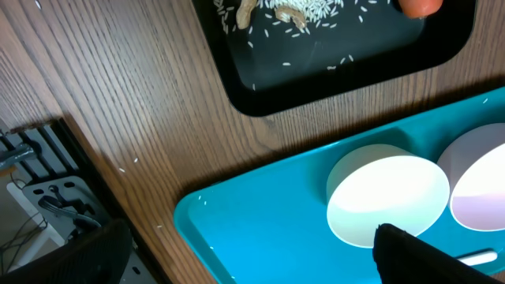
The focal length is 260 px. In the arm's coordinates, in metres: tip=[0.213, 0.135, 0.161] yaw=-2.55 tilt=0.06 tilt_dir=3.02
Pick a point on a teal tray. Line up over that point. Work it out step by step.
Teal tray: pixel (251, 224)
Spot straight below the gripper: (245, 101)
Error right in the picture ≈ 0.007 m
Error up in the picture ≈ -0.173 m
Picture right, in the arm's axes = (cos(yaw), sin(yaw)) = (cos(-2.55), sin(-2.55)) = (-0.830, -0.558)
Picture up, in the arm's axes = (-sin(yaw), cos(yaw)) = (0.558, -0.830)
Move = error right × picture right + error up × picture up = 0.007 × (-0.830, -0.558) + (-0.173) × (0.558, -0.830) = (-0.102, 0.140) m
Goal = tip + move = (0.213, 0.135) + (-0.102, 0.140) = (0.111, 0.275) m
Distance to move = √((-0.102)² + 0.140²) = 0.173 m
Lined up before the move (within 0.02 m)? 0.173 ≥ 0.02, so no
